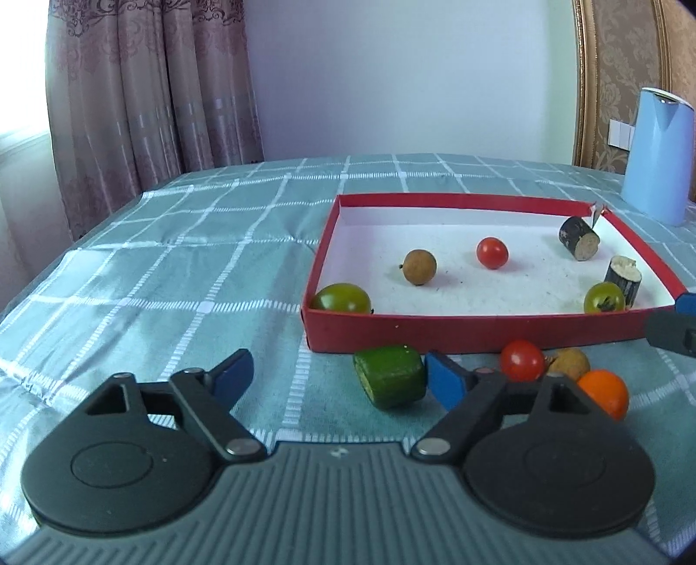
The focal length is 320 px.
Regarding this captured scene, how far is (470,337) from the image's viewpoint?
0.17m

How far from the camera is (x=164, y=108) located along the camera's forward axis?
77.1 cm

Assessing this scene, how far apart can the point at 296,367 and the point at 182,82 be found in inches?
39.27

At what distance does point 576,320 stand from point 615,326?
0.04 metres

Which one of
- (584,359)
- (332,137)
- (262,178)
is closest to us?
(584,359)

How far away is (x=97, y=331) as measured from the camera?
0.21 metres

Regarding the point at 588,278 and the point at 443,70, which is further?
the point at 443,70

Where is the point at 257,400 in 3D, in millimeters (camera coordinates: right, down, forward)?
(-44, 68, 164)

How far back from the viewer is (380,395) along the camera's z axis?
5.65 inches

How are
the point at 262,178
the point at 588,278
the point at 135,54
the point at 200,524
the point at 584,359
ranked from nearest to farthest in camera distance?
the point at 200,524 → the point at 584,359 → the point at 588,278 → the point at 262,178 → the point at 135,54

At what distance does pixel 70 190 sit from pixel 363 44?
1.02 meters

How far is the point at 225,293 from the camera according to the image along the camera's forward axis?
251mm

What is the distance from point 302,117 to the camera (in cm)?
115.3

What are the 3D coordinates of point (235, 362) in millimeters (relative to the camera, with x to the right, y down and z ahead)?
(-42, 36, 125)

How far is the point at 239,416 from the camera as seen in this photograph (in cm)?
15.4

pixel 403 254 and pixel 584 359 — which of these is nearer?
pixel 584 359

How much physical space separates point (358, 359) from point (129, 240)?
14.37 inches

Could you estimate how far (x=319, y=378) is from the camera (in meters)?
0.18

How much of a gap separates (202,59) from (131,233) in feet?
2.98

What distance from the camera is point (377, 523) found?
0.04 metres

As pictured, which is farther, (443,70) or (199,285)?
(443,70)

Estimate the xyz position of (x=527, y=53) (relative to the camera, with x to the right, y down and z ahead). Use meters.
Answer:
(0.625, -0.738, 0.751)

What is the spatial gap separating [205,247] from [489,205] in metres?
0.30
